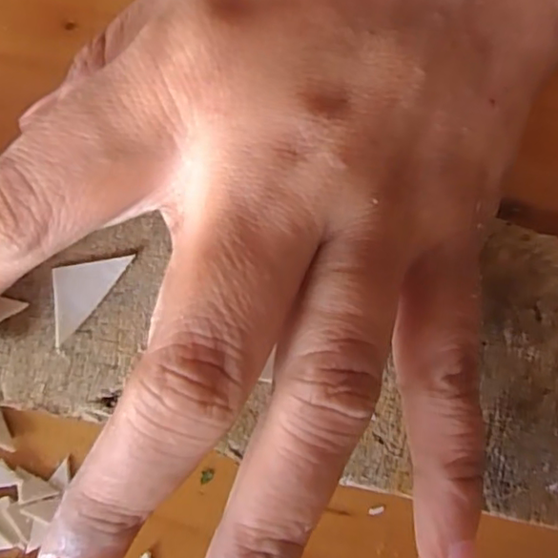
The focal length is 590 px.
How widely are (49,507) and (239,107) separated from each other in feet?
0.33

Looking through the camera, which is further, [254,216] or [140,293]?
[140,293]

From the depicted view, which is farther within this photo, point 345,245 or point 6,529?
point 6,529

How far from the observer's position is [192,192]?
10.3 centimetres

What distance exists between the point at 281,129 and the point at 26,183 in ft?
0.14

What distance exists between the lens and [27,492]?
13.6 cm

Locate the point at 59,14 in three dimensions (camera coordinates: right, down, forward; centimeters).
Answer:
(-5.9, -7.2, 15.9)

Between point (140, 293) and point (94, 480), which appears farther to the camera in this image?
point (140, 293)

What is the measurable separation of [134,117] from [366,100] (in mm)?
39

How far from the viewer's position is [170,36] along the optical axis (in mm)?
96

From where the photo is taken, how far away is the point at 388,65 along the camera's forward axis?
0.10 meters

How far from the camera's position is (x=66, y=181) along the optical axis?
0.10m

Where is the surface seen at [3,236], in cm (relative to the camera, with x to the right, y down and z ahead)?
(-4.7, -0.7, 10.1)

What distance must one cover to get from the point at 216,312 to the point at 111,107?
39 mm

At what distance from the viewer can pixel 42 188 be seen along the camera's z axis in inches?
3.87

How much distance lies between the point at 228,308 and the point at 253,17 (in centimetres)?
4.7

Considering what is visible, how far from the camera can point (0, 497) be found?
0.449ft

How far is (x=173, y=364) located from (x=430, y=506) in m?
0.05

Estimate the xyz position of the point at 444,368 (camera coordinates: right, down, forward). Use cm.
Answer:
(3.0, 1.6, 10.6)

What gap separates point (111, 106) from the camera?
0.10 meters

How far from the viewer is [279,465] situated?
92 millimetres
